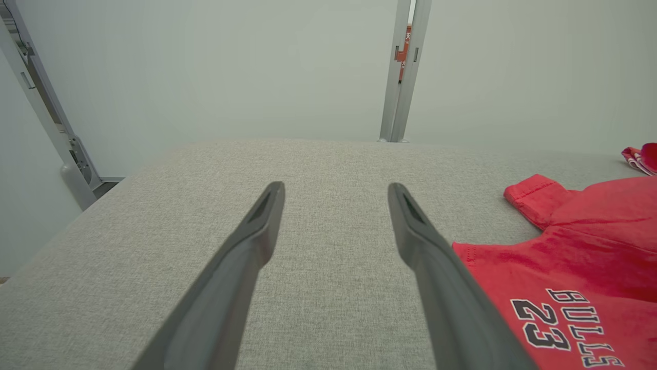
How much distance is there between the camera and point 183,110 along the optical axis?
731mm

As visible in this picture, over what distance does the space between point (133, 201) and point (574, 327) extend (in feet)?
1.463

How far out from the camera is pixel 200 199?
299 millimetres

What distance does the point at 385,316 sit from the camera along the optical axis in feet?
0.616

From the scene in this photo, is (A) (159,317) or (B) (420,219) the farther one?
(A) (159,317)

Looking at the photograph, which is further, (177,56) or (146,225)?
(177,56)

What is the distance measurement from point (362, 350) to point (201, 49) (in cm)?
74.3

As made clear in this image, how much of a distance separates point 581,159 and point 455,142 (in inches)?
14.31

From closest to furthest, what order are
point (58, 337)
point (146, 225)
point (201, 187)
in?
point (58, 337) < point (146, 225) < point (201, 187)

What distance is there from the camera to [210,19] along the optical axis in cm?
60.8

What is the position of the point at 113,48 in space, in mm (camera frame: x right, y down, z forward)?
(-567, -340, 636)

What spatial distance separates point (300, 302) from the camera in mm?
195

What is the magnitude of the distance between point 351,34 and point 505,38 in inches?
15.74

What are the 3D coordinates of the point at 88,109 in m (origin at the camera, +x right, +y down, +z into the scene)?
(-0.722, -0.202, 0.724)

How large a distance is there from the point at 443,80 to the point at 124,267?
76.9cm

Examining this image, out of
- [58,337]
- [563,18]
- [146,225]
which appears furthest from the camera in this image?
[563,18]

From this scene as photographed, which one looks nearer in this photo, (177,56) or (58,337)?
(58,337)

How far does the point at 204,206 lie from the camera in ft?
0.943

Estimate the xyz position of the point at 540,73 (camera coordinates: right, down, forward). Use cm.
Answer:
(59.1, -28.7, 66.9)

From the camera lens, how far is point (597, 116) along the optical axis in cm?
73.1

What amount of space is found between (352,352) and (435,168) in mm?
276

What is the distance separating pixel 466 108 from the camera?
727 millimetres

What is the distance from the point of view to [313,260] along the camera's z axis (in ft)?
0.742
